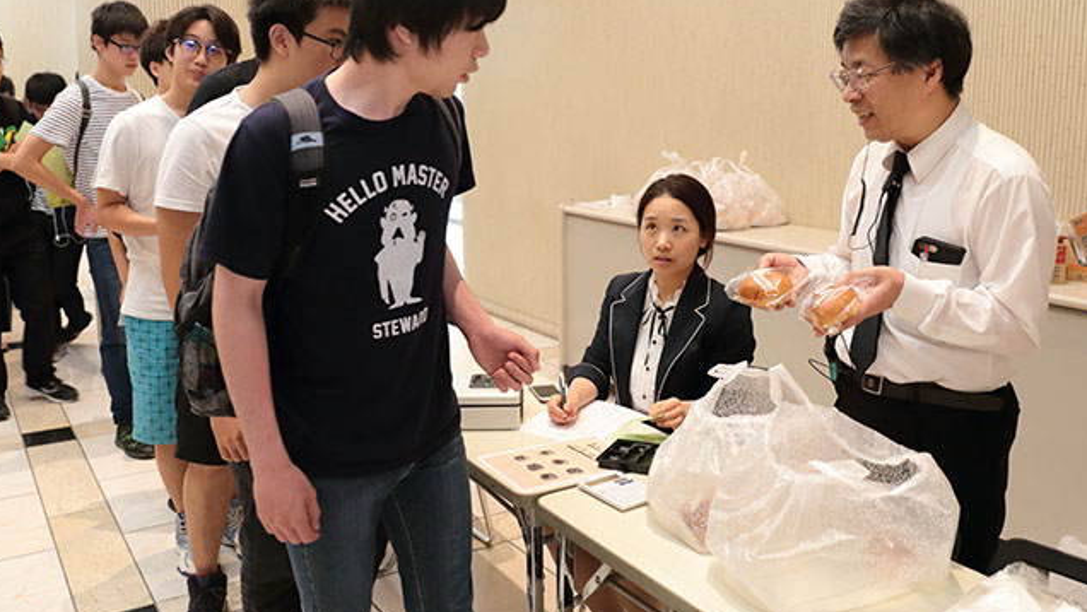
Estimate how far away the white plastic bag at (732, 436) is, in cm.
154.3
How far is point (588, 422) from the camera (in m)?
2.172
